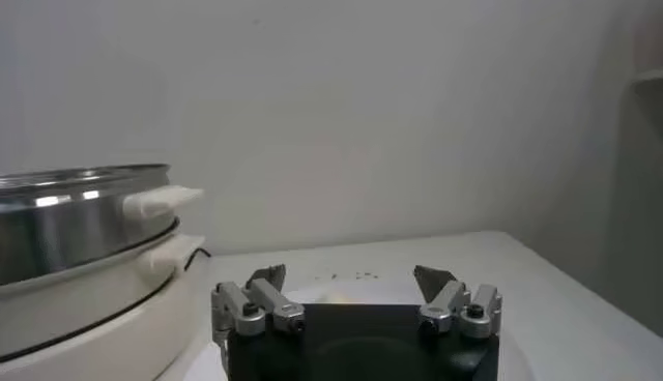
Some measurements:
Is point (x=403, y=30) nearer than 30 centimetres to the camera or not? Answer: No.
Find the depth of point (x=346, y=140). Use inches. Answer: Around 25.8 inches.
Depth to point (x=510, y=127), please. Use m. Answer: Around 0.660 metres.
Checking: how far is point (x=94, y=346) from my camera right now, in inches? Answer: Around 11.6 inches.
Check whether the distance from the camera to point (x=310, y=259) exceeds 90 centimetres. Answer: No.
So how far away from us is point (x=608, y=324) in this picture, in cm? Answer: Around 37.5 centimetres.
